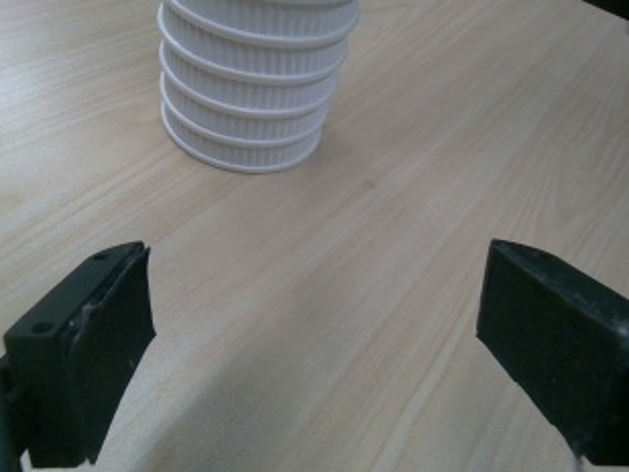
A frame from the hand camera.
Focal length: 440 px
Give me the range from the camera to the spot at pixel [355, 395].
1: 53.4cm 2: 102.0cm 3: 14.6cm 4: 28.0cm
3: 14.6cm

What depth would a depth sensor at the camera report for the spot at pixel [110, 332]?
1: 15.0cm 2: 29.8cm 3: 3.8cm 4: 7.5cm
4: 7.5cm

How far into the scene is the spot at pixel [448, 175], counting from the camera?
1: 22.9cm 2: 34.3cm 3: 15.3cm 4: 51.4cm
1: 22.9cm

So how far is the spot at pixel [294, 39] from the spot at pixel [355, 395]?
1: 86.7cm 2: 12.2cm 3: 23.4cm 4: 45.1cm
2: 12.2cm

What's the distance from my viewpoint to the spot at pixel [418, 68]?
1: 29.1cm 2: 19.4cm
1: 29.1cm

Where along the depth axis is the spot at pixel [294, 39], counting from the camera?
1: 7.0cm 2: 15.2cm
2: 15.2cm

